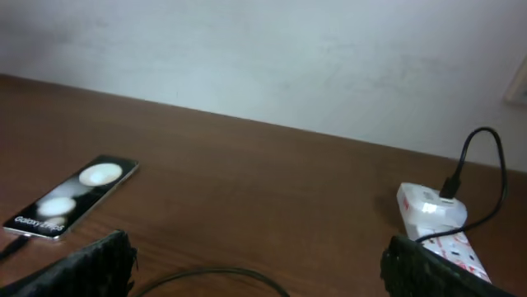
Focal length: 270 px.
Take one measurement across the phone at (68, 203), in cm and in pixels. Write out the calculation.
Physical span ≈ 16.6 cm
Edge pixels: (25, 234), (130, 160)
Apparent span = sqrt((130 - 25)^2 + (234 - 160)^2) = 128 px
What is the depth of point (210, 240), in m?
0.315
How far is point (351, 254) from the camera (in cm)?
31.8
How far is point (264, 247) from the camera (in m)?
0.316
